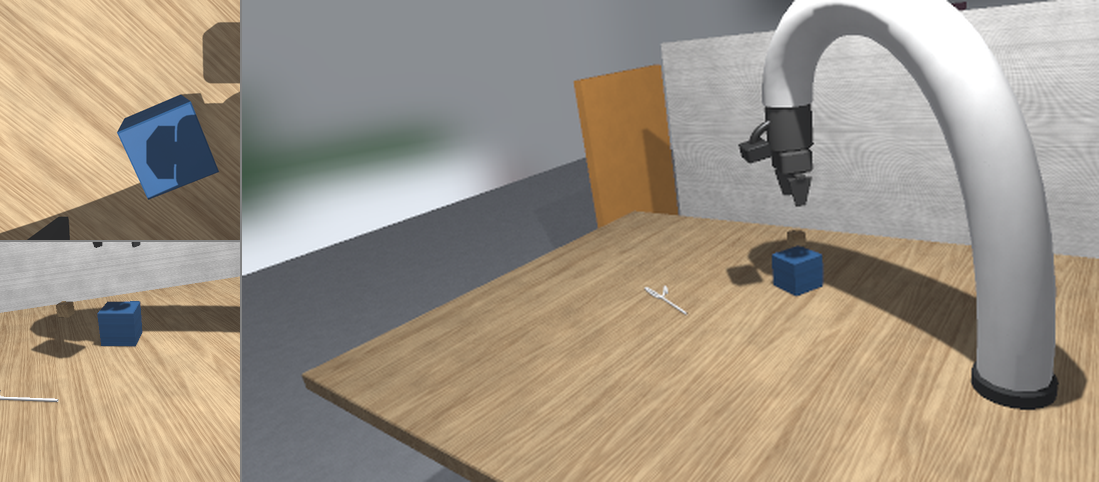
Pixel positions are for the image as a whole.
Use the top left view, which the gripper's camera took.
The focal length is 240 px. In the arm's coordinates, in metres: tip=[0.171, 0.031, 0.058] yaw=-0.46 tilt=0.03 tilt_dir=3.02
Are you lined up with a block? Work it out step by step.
Block: at (167, 146)
Going straight down, the gripper lands at: (157, 149)
Error right in the image ≈ 0.007 m
Error up in the image ≈ 0.002 m
Image right, in the arm's axes = (cos(yaw), sin(yaw)) = (cos(-0.46), sin(-0.46)) = (0.896, -0.444)
Image up, in the arm's axes = (-sin(yaw), cos(yaw)) = (0.444, 0.896)
Move = error right × image right + error up × image up = 0.007 × (0.896, -0.444) + 0.002 × (0.444, 0.896) = (0.007, -0.001) m
New position = tip + move = (0.171, 0.031) + (0.007, -0.001) = (0.178, 0.030) m
Length of the move = √(0.007² + (-0.001)²) = 0.007 m
Lined up (within 0.02 m)? 0.007 < 0.02, so yes
